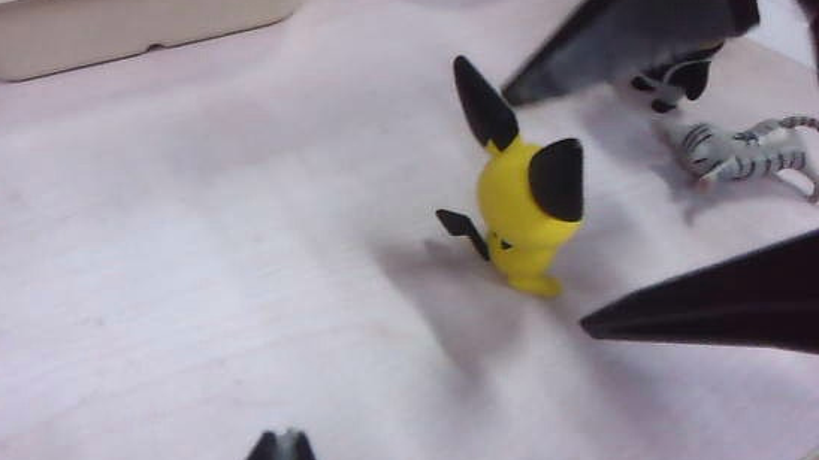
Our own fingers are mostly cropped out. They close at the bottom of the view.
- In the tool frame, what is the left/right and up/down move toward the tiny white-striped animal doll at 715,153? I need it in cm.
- Go 14 cm right and 3 cm down.
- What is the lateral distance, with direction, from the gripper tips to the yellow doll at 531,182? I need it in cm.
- I'd say 6 cm right.
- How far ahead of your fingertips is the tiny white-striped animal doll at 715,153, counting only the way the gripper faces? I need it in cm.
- Estimated 16 cm.
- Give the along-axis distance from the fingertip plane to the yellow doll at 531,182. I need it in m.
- Roughly 0.10 m ahead of the tips.
